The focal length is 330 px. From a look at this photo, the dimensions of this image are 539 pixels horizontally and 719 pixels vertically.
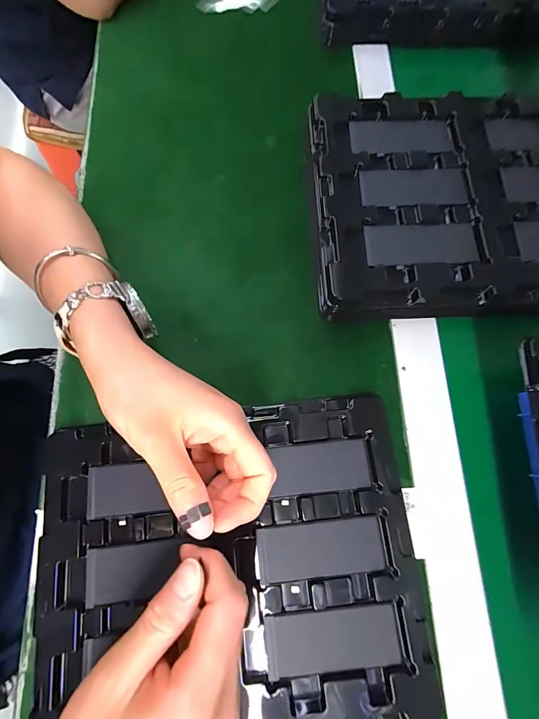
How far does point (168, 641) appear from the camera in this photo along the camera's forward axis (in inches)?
6.09

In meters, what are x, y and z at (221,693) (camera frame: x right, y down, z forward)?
(-0.021, 0.146, 0.144)

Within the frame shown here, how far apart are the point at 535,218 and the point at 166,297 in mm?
334

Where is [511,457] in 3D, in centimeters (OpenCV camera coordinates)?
(22.4, 9.1, 30.7)

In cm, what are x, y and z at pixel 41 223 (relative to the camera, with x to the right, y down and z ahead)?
(-18.8, -11.2, 27.3)

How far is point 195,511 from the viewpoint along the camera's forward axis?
17.5cm

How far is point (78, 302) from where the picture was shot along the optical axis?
0.214 metres

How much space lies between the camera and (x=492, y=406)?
319mm

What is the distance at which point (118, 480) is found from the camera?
0.264 metres

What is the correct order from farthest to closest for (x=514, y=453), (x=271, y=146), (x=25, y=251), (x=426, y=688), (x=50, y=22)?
(x=50, y=22), (x=271, y=146), (x=514, y=453), (x=25, y=251), (x=426, y=688)

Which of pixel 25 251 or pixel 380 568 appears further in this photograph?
pixel 25 251

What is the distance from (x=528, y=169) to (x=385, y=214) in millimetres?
144

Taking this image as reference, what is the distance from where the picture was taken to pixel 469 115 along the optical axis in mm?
313

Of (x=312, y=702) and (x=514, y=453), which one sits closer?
(x=312, y=702)

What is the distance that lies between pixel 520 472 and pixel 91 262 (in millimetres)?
404

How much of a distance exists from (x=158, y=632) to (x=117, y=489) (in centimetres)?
13.0

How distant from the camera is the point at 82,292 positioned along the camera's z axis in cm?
21.7

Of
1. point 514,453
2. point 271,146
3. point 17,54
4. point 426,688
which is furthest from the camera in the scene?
point 17,54

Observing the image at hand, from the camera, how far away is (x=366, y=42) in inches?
14.99

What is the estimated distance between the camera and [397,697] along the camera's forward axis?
8.62 inches

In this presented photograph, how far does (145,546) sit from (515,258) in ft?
1.226

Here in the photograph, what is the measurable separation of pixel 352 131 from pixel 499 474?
350 mm

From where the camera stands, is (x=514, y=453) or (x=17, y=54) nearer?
(x=514, y=453)
